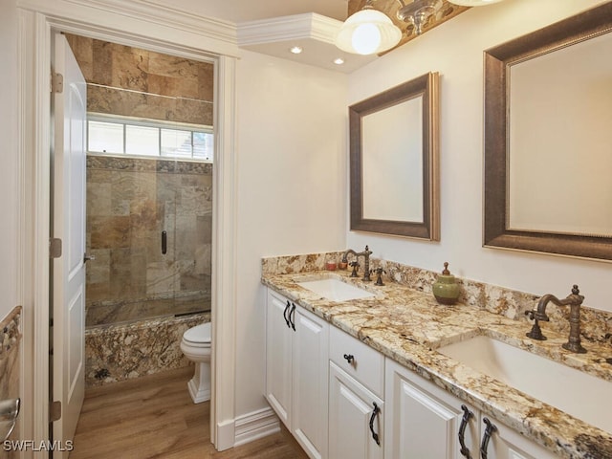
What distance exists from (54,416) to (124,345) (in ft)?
3.04

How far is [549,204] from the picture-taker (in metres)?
1.12

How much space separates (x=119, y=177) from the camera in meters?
3.03

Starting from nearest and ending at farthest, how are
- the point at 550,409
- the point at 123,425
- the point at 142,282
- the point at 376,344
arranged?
1. the point at 550,409
2. the point at 376,344
3. the point at 123,425
4. the point at 142,282

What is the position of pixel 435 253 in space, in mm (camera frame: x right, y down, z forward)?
(641, 121, 1579)

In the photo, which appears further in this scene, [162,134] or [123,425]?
[162,134]

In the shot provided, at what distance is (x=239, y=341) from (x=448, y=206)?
4.45 ft

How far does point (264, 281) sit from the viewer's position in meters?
1.87

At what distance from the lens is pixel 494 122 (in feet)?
4.17

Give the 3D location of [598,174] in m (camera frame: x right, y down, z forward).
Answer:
(0.92, -0.17, 1.01)

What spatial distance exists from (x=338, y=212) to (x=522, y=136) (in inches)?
45.3

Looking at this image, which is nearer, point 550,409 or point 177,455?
point 550,409

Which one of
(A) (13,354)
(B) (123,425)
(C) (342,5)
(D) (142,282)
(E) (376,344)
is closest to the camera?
(E) (376,344)

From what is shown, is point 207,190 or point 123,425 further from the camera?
point 207,190

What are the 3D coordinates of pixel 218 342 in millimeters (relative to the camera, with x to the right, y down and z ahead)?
(-498, 646, 1819)

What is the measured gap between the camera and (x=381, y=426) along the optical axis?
40.5 inches

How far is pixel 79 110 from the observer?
189cm

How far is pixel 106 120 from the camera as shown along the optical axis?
291cm

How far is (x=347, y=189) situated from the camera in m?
2.16

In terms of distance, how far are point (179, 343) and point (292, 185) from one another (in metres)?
1.72

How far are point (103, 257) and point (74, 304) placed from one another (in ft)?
4.43

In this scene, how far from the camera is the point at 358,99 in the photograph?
2.05m

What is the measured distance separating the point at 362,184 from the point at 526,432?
153 centimetres
